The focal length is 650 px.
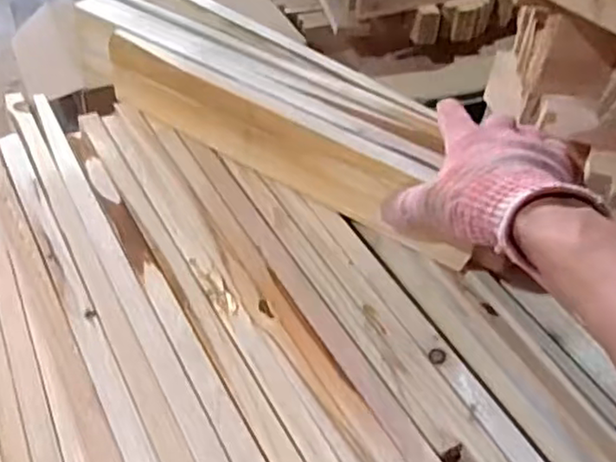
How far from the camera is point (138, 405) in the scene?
421mm

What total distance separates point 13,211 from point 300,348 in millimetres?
260

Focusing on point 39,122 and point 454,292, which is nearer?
point 454,292

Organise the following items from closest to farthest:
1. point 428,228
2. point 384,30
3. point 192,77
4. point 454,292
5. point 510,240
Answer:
point 510,240 → point 428,228 → point 454,292 → point 192,77 → point 384,30

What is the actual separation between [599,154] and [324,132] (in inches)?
8.75

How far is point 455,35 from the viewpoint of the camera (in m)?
1.11

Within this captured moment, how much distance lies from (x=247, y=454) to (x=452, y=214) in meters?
0.20

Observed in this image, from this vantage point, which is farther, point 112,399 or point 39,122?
point 39,122

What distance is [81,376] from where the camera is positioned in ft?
1.42

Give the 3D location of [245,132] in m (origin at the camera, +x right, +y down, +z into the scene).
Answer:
(-0.054, -0.085, 0.565)

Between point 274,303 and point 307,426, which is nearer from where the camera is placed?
point 307,426

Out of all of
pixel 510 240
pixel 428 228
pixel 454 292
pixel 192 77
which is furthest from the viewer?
pixel 192 77

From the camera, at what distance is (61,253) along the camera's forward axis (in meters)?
0.50

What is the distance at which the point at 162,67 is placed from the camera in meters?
0.58

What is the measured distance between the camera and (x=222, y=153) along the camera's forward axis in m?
0.60

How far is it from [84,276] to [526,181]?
12.63 inches

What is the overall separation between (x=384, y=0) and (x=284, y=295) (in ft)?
2.31

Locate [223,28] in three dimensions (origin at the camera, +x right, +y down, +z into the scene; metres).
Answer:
(-0.078, -0.189, 0.607)

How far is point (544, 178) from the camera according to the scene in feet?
1.36

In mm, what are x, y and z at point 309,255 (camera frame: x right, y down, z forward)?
(1, 20, 522)

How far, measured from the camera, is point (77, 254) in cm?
50.1

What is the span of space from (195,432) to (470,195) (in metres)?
0.23

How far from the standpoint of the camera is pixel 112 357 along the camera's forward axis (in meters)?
0.44
